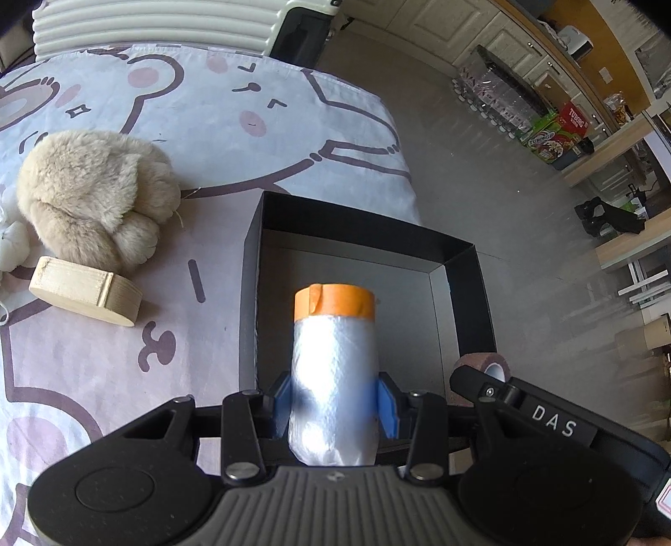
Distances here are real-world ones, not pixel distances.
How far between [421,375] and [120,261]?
0.890 ft

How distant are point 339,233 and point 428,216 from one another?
458 millimetres

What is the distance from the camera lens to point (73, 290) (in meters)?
0.15

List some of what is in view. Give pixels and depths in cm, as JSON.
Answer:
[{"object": "open black box", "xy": [465, 269], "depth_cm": 27.8}, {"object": "maroon roll", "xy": [482, 365], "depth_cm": 18.2}, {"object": "cartoon-print sheet", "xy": [235, 108], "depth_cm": 29.5}, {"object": "light wooden block", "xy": [84, 292], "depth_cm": 15.0}, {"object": "beige plush toy", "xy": [96, 197], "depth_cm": 15.3}]

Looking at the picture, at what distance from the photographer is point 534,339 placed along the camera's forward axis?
680mm

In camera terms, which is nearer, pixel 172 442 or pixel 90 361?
pixel 172 442

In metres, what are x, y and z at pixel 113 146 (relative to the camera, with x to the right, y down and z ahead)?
(-0.160, -0.116, 0.162)

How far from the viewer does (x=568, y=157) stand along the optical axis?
1.19 metres

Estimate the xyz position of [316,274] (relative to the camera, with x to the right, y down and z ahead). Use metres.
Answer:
(-0.015, -0.028, 0.266)

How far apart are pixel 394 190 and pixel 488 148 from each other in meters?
0.89

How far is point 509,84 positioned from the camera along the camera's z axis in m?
0.85

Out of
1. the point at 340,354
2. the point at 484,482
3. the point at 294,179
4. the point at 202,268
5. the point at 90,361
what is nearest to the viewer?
the point at 484,482

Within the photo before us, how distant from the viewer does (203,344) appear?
0.21 m

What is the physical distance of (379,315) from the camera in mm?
282

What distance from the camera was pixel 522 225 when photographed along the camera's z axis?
0.84 meters

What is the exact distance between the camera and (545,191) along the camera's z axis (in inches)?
42.45

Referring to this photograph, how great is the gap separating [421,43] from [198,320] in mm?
1390

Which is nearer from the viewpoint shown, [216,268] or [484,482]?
[484,482]
